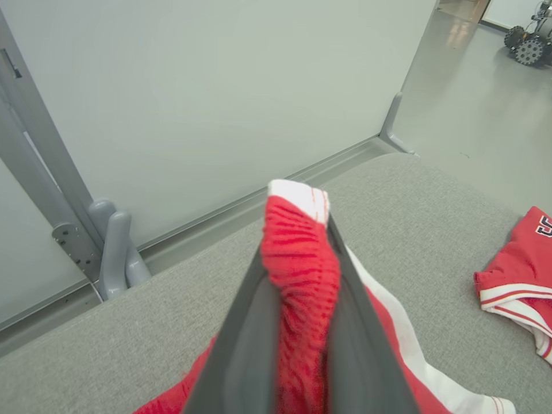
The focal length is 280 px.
is the point at (163, 26) further away than 80 centimetres from cam
Reply YES or NO.

NO.

Give the depth of the point at (50, 284) relative to the camera. Write numbers in words.

Fifty-four centimetres.

What's the depth to the point at (461, 82)? Write numbers in words.

One hundred eighty-eight centimetres.

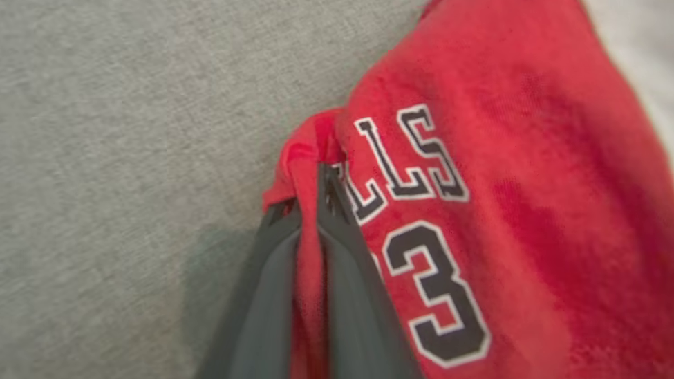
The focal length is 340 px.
is the point at (136, 171) further away than 4 centimetres from cam
Reply YES or NO.

YES.

Give the depth of the point at (143, 111) relative to the camera. Write numbers in words.

Eleven centimetres.

What's the depth to the point at (51, 137)? Write numbers in words.

Ten centimetres.

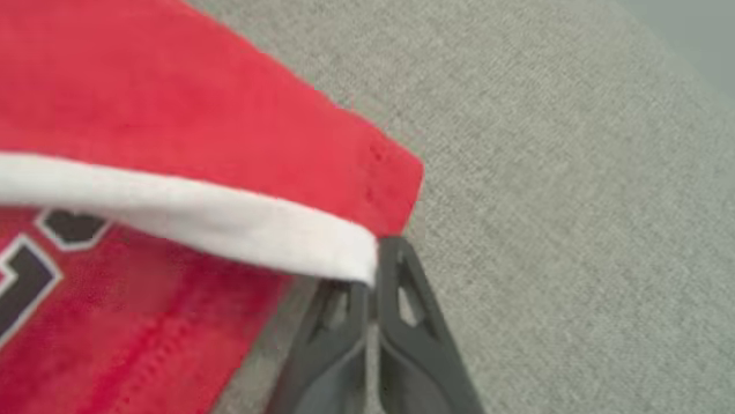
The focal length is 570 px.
is the point at (645, 268) further away than 22 centimetres from cam
Reply YES or NO.

NO.

Give the depth of the point at (529, 305) relative to the camera. Write numbers in words.

Fourteen centimetres.

What's the depth to the point at (730, 307)? Write numbers in words.

Eighteen centimetres.

